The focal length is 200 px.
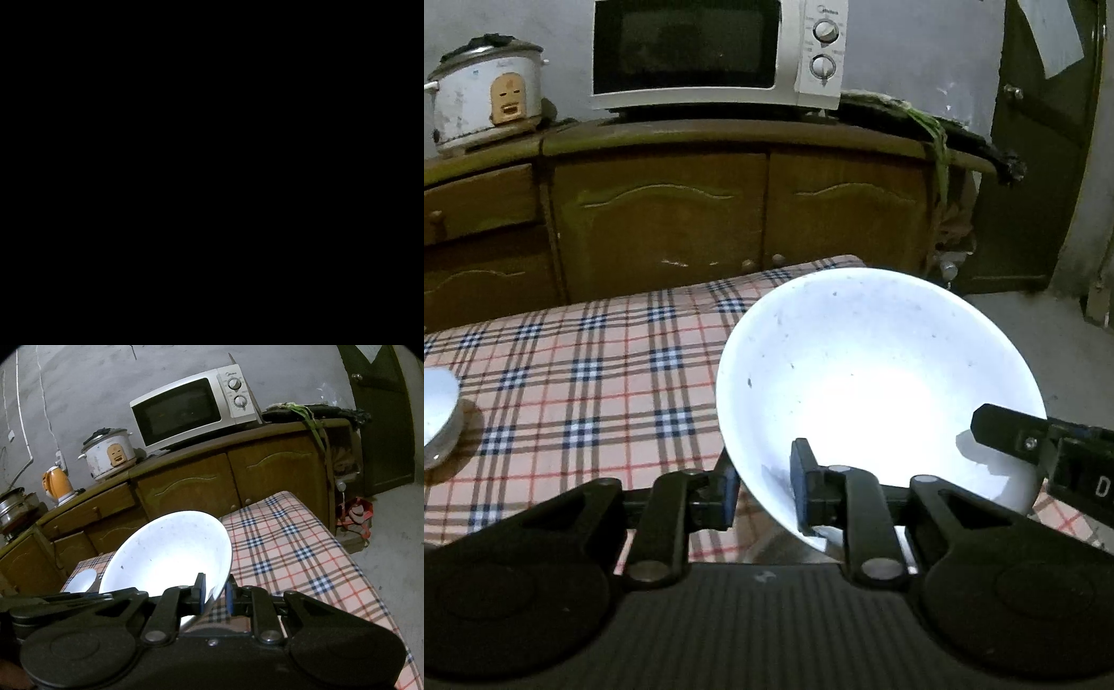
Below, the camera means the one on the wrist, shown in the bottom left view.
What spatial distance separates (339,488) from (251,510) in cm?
37.4

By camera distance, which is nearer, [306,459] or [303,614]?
[303,614]

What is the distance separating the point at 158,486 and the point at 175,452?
5.75 inches

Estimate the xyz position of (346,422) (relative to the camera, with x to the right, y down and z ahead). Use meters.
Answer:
(0.521, -0.422, 0.555)

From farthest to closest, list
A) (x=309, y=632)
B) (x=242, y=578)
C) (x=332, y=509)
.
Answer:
(x=332, y=509), (x=242, y=578), (x=309, y=632)

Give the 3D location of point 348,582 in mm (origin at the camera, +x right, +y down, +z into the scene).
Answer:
(245, 92, 288)

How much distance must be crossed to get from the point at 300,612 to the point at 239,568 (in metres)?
0.377

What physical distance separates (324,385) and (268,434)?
0.757 meters

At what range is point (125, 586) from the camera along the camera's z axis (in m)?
0.188

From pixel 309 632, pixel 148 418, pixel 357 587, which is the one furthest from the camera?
pixel 148 418

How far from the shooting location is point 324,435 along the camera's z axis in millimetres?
607

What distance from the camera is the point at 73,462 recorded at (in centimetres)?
113.1

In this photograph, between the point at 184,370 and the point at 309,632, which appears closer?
the point at 309,632

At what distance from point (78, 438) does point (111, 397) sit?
1.242 feet

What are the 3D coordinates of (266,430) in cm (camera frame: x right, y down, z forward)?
(18.4, -34.5, 59.7)

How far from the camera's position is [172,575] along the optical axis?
207mm

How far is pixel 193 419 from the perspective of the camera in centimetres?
66.2

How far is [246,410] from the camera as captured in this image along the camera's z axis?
0.630 meters

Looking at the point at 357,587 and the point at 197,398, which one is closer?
the point at 357,587

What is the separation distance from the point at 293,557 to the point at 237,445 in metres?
0.432

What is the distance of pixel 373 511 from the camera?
41.57 inches

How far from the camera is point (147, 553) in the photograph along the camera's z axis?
8.42 inches

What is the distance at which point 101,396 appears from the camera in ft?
2.998
